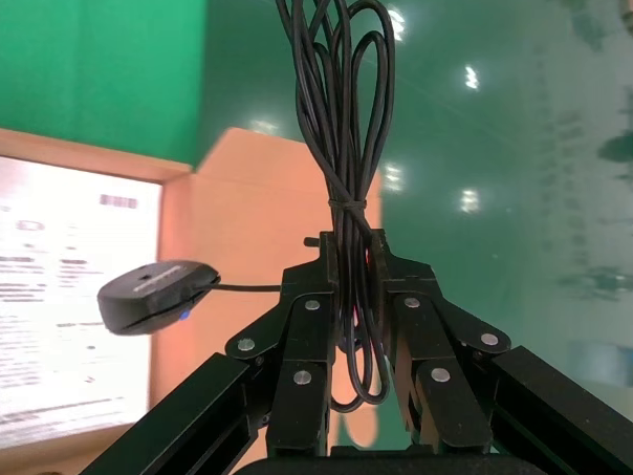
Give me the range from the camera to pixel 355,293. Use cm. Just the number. 14.9
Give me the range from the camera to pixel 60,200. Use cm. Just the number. 35.4
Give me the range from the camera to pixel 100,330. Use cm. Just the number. 37.1
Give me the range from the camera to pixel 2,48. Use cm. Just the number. 34.0
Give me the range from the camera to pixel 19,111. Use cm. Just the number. 34.6
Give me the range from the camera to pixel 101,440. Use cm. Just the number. 36.7
